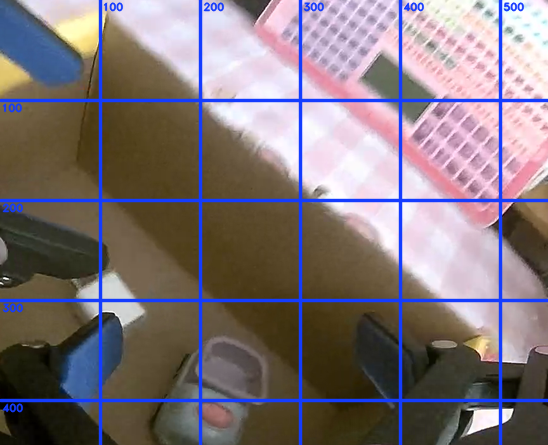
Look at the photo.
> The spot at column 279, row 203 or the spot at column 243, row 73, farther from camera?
the spot at column 243, row 73
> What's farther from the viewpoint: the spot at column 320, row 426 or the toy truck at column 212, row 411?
the spot at column 320, row 426
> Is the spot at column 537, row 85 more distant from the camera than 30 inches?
no
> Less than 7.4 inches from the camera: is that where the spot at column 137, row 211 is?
no
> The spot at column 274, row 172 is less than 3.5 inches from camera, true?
no
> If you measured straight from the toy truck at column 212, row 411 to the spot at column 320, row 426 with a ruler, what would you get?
~3.3 inches
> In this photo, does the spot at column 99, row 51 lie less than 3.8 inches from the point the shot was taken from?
no
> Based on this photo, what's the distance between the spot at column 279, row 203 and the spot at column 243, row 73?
~10.0 inches
